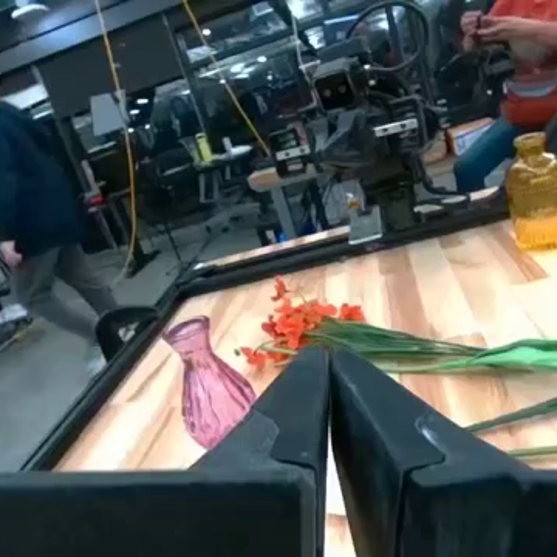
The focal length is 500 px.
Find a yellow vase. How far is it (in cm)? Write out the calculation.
Pixel: (540, 206)
Opposite edges: (532, 133), (544, 248)
Size in pixels = √((544 − 532)² + (248 − 133)²) = 116 px
Real size ≈ 13.1 cm
Distance from the camera = focal length × real size ÷ size in pixels = 500 × 13.1 ÷ 116 = 56.5 cm
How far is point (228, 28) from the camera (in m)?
4.626
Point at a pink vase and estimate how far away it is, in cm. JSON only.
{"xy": [217, 399], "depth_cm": 38.4}
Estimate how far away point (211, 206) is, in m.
4.935
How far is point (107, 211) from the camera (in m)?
4.874
